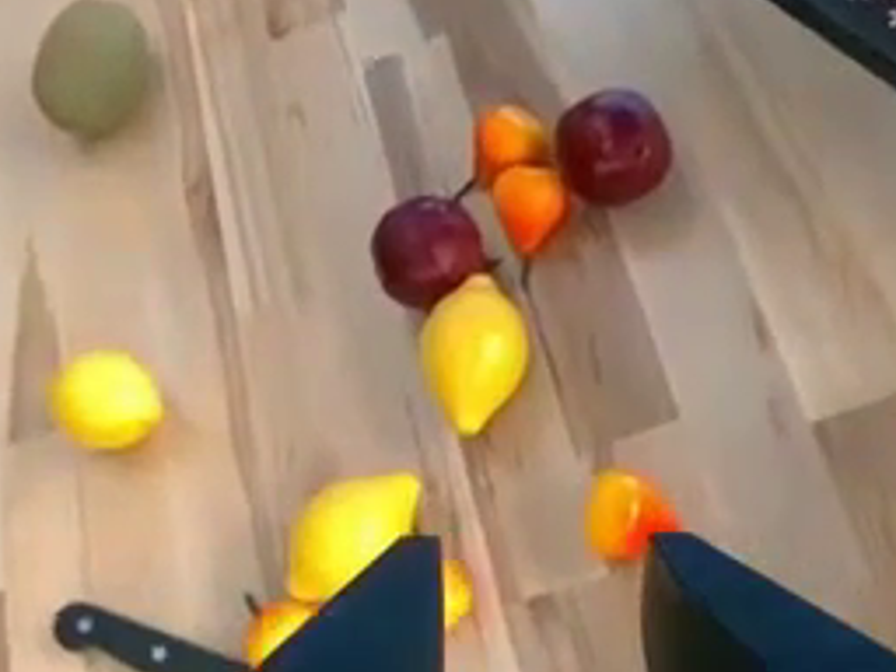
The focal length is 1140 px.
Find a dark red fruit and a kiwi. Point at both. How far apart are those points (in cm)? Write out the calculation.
Dark red fruit: at (614, 138), depth ≈ 45.2 cm
Kiwi: at (92, 61), depth ≈ 56.9 cm
Difference in the image plane ≈ 25.4 cm
Depth difference = 56.9 − 45.2 = 11.7 cm
Straight-line distance = √(difference in the image plane² + depth difference²) = √(25.4² + 11.7²) = 28.0 cm
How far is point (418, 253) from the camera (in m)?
0.464
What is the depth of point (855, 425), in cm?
42.0
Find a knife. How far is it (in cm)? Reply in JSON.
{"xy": [92, 628], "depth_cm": 47.7}
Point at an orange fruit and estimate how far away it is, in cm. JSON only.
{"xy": [512, 134], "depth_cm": 48.5}
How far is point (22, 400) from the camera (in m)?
0.549
